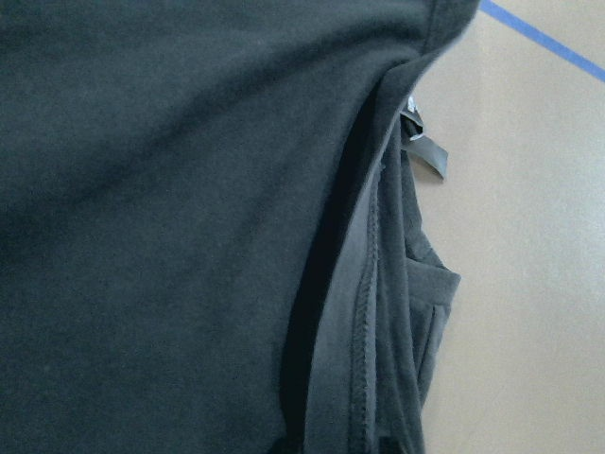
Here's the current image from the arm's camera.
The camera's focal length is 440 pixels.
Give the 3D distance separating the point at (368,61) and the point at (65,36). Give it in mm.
113 mm
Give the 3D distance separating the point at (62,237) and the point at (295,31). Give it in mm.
115 mm
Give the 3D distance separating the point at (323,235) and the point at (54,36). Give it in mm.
111 mm
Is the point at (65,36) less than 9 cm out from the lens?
No
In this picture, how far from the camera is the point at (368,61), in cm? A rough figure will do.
19 cm
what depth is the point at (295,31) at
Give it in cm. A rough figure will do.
17 cm
